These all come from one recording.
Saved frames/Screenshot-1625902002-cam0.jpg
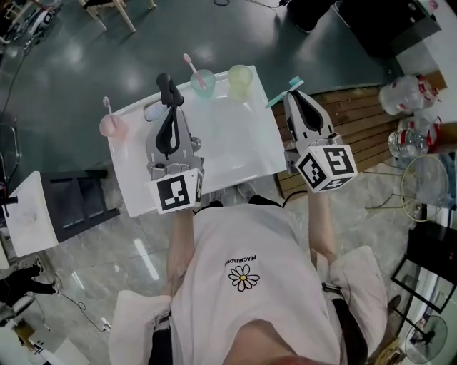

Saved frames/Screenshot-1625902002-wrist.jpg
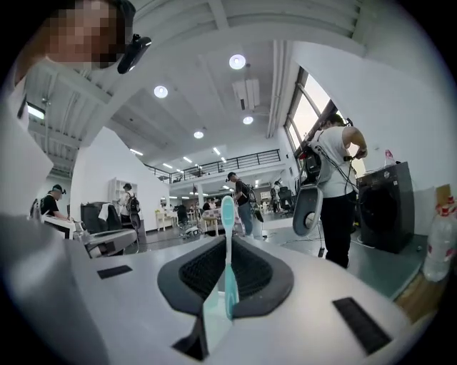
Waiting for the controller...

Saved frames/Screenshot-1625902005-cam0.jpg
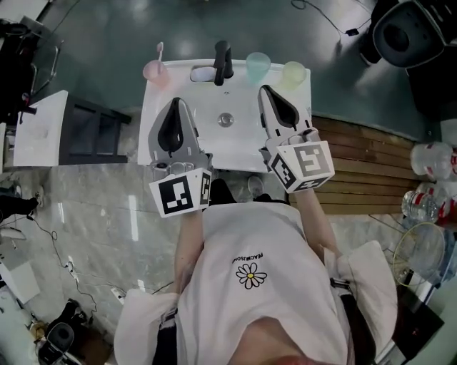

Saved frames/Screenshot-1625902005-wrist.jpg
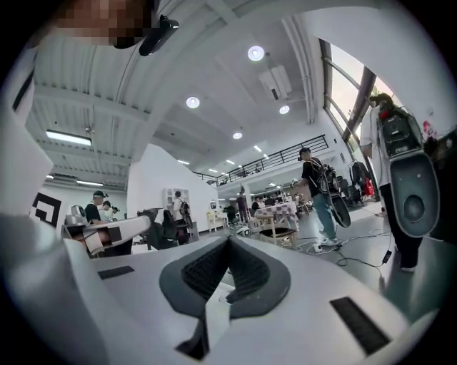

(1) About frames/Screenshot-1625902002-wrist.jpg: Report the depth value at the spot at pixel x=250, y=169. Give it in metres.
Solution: 5.91
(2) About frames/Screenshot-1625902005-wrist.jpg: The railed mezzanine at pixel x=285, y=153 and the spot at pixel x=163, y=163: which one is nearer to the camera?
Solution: spot at pixel x=163, y=163
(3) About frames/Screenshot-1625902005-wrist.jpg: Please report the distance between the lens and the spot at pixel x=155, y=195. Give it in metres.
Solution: 3.16
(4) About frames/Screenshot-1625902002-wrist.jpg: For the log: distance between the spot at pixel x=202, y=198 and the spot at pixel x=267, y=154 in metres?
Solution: 4.75
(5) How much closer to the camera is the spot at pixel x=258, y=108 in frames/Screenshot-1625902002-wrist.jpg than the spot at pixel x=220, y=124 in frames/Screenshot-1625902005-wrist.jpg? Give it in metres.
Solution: 1.16
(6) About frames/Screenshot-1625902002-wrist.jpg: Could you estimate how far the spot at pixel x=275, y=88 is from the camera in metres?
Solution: 3.05
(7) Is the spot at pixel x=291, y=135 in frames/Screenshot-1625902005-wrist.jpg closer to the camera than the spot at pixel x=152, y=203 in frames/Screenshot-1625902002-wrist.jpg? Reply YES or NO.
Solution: NO
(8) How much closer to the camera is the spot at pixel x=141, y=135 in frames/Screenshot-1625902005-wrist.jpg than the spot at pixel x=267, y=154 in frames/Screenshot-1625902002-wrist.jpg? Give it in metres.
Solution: 4.44
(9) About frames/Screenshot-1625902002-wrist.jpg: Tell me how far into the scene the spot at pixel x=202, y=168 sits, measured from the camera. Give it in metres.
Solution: 7.16
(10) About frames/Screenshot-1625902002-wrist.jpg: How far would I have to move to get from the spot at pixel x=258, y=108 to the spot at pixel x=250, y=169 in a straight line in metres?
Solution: 3.34
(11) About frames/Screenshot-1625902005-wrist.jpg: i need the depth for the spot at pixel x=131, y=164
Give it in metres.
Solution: 2.21
